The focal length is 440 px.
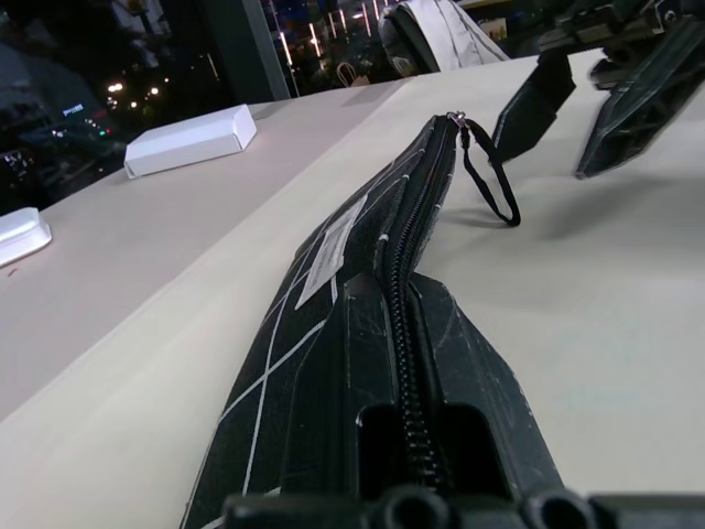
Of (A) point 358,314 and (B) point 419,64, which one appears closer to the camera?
(A) point 358,314

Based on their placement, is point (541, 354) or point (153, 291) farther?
point (153, 291)

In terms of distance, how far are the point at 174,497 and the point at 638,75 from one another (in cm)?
23.5

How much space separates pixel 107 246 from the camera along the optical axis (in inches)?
15.63

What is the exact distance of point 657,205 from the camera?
224 mm

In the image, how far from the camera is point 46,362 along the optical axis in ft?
0.834

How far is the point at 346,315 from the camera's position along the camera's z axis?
73mm

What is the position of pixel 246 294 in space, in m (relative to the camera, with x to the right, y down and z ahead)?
(-0.063, 0.019, 0.258)

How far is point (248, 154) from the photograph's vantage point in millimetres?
536

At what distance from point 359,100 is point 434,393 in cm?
62.1

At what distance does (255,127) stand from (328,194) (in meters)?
0.319

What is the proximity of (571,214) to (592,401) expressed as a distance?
0.404 ft

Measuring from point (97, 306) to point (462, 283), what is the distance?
0.245 m

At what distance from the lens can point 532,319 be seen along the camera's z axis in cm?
18.2

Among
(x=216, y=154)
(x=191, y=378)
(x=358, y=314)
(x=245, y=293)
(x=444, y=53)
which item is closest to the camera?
(x=358, y=314)

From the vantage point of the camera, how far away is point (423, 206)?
11.0 cm

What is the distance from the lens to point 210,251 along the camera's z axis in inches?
12.73

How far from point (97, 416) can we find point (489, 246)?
0.692 ft

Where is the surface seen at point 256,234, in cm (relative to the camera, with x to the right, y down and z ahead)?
(-7.3, -2.2, 32.7)

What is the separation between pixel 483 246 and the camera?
23.3 centimetres

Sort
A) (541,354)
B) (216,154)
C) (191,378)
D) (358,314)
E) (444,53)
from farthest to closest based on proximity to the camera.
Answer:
(444,53)
(216,154)
(191,378)
(541,354)
(358,314)

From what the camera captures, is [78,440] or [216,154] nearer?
[78,440]

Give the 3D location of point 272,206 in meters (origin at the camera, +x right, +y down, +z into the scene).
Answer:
(-0.067, -0.048, 0.366)
